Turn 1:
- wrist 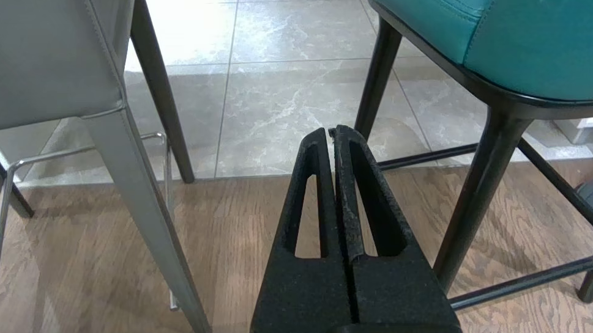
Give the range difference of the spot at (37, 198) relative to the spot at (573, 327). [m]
roughly 0.247 metres
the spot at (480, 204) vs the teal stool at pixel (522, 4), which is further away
the spot at (480, 204)
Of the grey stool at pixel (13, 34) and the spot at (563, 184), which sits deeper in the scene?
the spot at (563, 184)
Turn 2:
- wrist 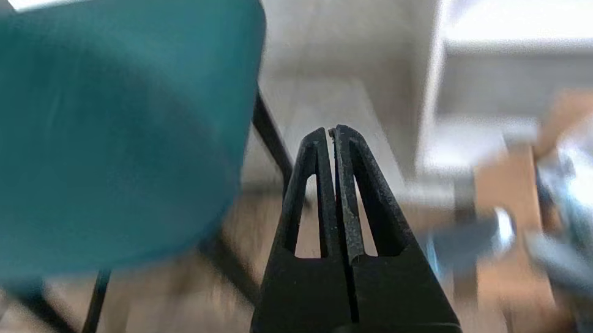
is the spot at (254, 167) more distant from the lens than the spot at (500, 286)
yes
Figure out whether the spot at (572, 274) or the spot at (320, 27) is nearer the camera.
the spot at (572, 274)
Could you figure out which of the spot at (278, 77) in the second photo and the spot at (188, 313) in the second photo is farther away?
the spot at (278, 77) in the second photo
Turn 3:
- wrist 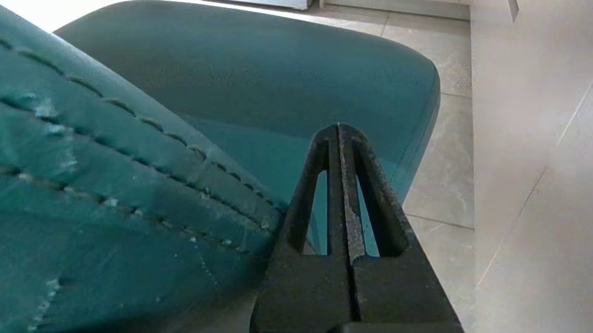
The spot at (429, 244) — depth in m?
roughly 0.888 metres
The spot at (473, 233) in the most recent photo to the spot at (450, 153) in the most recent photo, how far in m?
roughly 0.270 metres
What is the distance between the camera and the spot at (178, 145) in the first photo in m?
roughly 0.905 metres
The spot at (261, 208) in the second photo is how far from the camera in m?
roughly 0.978 metres
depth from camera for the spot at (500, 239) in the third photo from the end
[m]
roughly 0.875 metres
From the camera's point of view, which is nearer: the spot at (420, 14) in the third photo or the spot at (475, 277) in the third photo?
the spot at (475, 277) in the third photo
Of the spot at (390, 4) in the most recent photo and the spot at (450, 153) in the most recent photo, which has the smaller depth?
the spot at (450, 153) in the most recent photo
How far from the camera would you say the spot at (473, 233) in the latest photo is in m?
roughly 0.909 metres
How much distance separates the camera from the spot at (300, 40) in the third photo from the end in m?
roughly 1.552 metres
